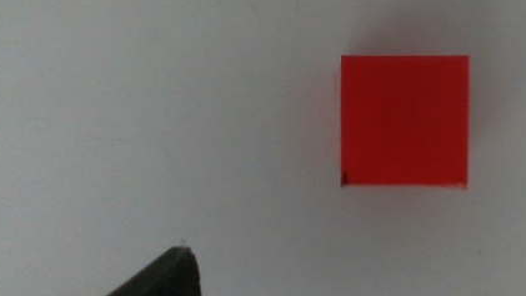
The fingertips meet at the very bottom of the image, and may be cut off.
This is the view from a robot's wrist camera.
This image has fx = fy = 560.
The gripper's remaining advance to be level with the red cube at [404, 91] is 10.5 cm.
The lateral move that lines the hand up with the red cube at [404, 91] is 1.7 cm to the right.
